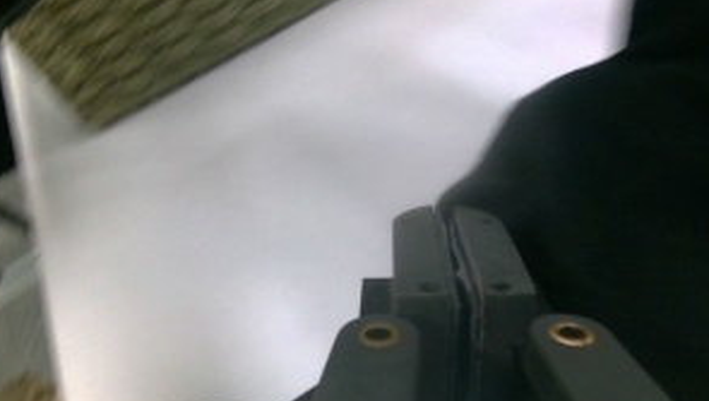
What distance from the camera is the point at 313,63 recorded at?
276 mm

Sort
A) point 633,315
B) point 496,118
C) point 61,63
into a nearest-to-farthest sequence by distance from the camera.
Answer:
point 633,315 → point 496,118 → point 61,63

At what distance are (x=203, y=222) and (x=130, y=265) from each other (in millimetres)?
34

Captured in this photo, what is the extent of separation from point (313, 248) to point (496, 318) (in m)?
0.128

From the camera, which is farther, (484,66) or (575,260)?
(484,66)

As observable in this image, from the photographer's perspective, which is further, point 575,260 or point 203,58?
point 203,58

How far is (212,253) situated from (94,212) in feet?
0.247

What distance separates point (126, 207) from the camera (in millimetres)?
247

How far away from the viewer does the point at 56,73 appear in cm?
26.5

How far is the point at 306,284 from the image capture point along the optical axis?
0.620 ft

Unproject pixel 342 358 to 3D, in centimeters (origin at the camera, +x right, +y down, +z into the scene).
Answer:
(-0.1, 1.9, 6.4)

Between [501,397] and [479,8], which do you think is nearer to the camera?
[501,397]

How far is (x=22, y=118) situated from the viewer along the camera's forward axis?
32.1 centimetres

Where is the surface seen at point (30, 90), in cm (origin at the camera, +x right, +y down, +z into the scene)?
(-20.0, -6.8, 34.1)

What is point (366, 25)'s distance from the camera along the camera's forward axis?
11.24 inches

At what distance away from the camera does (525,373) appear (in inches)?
2.90

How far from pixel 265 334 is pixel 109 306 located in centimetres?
7.3

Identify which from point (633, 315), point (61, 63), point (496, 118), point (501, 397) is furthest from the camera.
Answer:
point (61, 63)

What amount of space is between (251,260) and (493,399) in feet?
0.463

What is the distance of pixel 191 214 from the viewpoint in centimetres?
23.1

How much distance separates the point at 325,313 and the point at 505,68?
0.445 ft

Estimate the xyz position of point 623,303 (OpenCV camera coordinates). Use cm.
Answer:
(6.2, 2.4, 11.5)

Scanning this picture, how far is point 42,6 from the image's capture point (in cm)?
24.8
